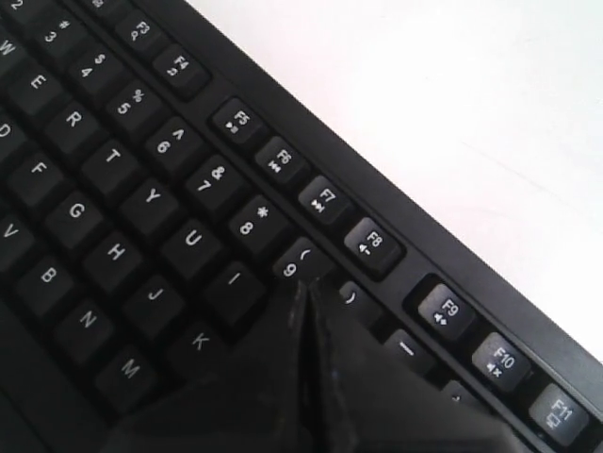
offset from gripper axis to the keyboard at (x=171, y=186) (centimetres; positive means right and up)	(-4.2, 2.9)
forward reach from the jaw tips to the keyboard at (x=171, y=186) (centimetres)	3.9
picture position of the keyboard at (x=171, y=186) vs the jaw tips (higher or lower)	higher
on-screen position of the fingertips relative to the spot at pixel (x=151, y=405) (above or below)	above
